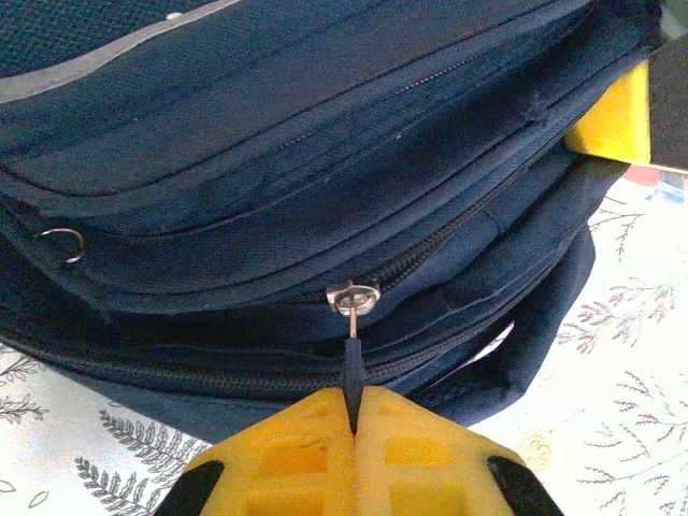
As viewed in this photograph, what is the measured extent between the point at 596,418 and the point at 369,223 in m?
0.202

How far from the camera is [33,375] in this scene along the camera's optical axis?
0.529 feet

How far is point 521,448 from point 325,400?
6.69 inches

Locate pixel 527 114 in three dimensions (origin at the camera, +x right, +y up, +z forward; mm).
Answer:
(50, 40, 115)

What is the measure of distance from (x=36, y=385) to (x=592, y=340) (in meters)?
0.273

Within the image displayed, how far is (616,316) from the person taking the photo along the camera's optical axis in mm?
247

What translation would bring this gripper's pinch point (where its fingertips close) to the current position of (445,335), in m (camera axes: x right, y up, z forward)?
(0.027, 0.012, 0.028)

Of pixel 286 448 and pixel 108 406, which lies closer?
pixel 286 448

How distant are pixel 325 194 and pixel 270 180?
0.014 metres

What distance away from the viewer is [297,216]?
4.11 inches

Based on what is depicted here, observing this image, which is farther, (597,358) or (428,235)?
(597,358)

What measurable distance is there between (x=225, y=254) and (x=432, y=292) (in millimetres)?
62

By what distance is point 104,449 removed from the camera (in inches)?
6.36

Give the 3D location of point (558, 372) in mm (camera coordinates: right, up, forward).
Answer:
(115, -62, 226)

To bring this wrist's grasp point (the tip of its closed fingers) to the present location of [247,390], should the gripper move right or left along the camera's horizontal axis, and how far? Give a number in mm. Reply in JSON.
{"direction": "left", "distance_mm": 30}

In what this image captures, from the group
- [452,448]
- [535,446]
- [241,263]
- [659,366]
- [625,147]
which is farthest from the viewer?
[659,366]

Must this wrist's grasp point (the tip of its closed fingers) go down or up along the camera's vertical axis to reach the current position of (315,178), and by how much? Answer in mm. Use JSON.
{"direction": "up", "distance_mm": 54}

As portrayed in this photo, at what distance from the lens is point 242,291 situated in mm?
103

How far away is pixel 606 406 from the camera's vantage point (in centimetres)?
22.9

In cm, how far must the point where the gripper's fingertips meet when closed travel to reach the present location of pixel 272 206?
5.3

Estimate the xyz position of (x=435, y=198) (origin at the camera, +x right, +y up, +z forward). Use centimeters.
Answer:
(2.3, 1.5, 10.7)

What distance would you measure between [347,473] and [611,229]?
0.267 m

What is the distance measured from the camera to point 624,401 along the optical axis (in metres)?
0.233

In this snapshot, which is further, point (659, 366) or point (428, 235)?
point (659, 366)

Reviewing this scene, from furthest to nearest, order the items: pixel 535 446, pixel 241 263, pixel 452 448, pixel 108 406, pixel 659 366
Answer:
pixel 659 366 → pixel 535 446 → pixel 108 406 → pixel 241 263 → pixel 452 448

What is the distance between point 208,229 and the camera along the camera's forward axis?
10.5 centimetres

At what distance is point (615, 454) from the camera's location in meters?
0.223
